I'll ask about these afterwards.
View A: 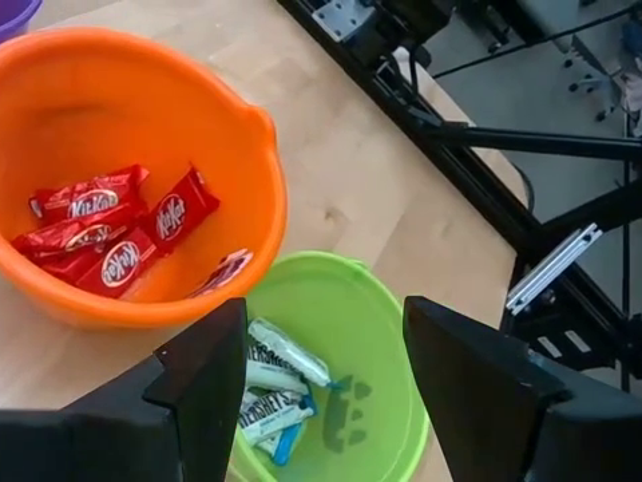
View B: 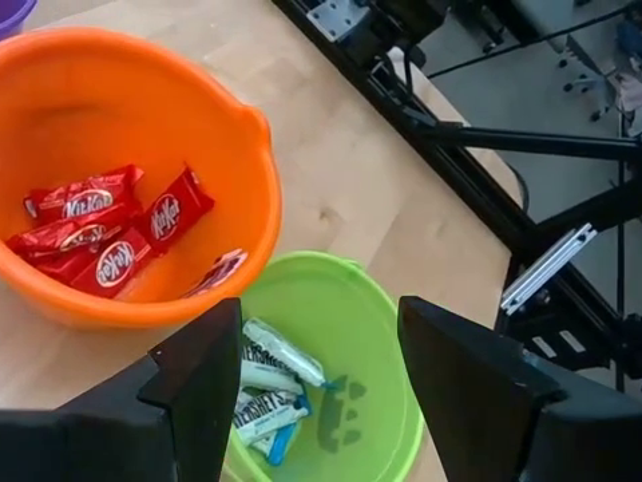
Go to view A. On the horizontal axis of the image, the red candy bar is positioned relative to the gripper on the left.
